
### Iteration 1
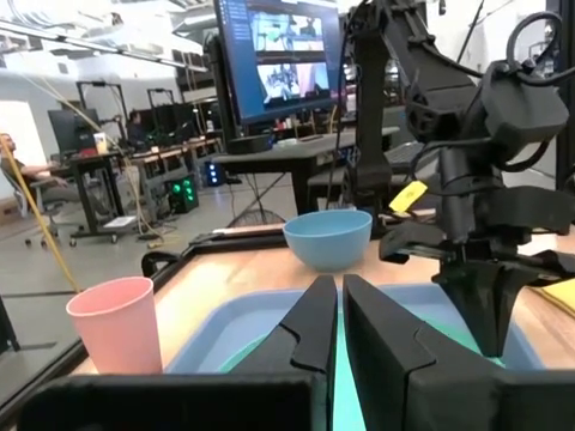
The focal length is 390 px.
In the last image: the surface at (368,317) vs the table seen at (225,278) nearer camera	The surface at (368,317)

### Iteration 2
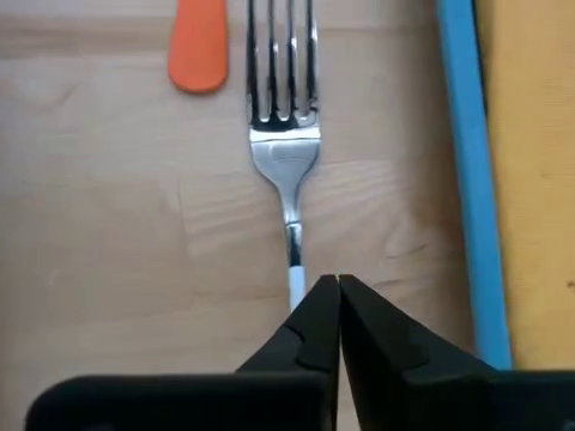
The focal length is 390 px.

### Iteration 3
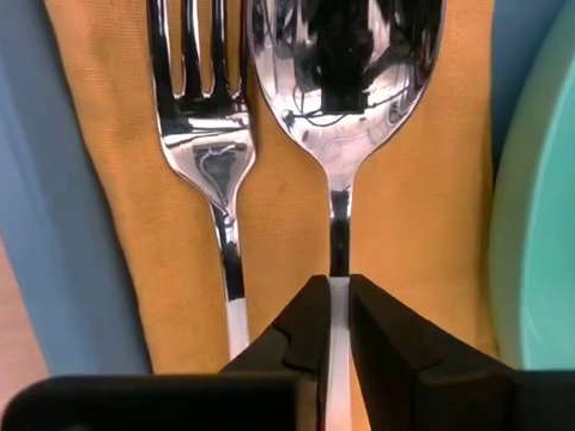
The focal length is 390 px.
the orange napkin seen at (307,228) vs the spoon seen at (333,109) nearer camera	The spoon
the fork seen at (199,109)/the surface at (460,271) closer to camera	The fork seen at (199,109)
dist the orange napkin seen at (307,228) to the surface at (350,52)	51 mm

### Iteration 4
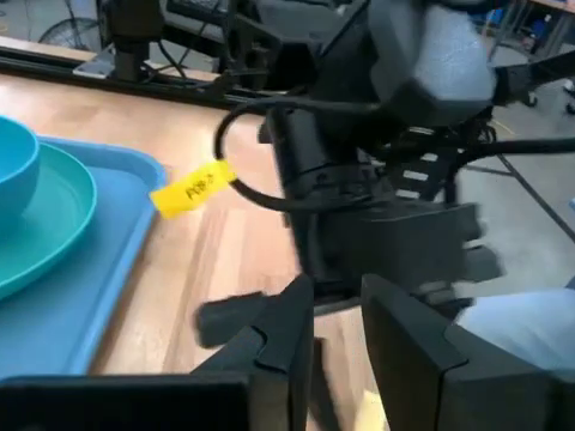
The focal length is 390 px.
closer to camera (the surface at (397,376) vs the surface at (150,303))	The surface at (397,376)
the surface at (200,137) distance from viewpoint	595 mm
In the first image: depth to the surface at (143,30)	5296 mm
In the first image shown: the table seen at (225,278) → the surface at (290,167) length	608 mm
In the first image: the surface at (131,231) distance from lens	4604 mm
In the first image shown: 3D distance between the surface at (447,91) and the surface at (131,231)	4655 mm
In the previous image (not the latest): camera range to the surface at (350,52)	91 mm
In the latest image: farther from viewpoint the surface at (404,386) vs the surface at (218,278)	The surface at (218,278)
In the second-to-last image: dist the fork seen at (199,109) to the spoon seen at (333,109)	34 mm
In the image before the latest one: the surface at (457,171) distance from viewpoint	126 mm
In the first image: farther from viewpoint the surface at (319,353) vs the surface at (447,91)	The surface at (447,91)
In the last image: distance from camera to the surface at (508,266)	2058 mm
